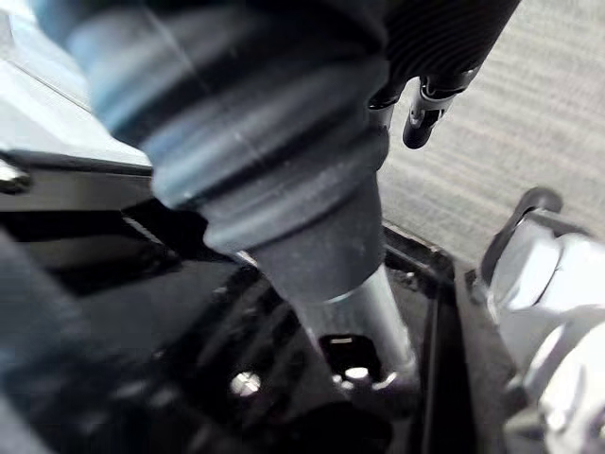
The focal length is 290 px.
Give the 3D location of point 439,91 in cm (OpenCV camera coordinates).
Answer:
(6.8, -7.0, 13.5)

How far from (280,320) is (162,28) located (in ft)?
0.447

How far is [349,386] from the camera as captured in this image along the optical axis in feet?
0.307

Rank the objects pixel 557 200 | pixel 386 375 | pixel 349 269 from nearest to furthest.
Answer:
pixel 349 269
pixel 386 375
pixel 557 200

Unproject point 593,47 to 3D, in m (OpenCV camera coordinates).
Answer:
(0.463, -0.298, 0.425)

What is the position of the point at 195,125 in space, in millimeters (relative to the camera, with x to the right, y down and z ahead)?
(-18, -20, 51)

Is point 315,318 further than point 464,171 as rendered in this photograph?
No

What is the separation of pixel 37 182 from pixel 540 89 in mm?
657

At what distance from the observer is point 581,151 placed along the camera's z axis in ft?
1.491

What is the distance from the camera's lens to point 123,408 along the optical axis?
98 millimetres

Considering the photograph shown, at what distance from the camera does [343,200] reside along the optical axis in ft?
0.199

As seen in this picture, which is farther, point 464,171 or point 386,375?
point 464,171

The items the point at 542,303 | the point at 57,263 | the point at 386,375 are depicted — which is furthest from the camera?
the point at 542,303

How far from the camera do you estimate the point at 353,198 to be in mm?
62

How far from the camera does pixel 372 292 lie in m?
0.082

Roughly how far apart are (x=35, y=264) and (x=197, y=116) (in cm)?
11.7

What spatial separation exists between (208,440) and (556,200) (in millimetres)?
605

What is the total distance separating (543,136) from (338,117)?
1.953 feet

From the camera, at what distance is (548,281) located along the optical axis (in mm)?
212

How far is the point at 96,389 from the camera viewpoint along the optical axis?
4.03 inches

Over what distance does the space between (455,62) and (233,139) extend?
3.76 inches

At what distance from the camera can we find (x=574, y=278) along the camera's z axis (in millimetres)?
205

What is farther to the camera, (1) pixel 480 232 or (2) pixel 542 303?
(1) pixel 480 232
